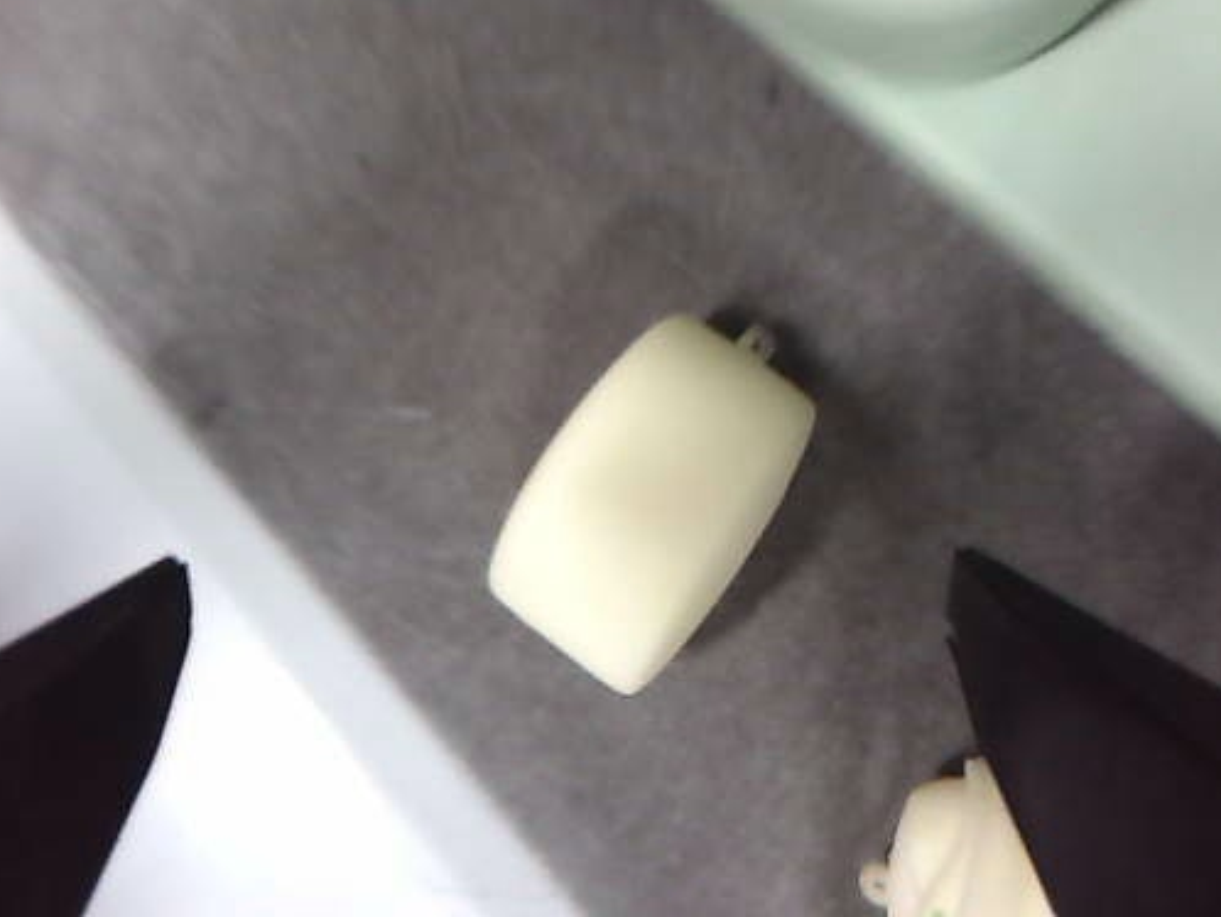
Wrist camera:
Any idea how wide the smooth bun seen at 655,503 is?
approx. 37 mm
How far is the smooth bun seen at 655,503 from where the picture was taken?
approx. 176 mm
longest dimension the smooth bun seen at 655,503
approx. 70 mm
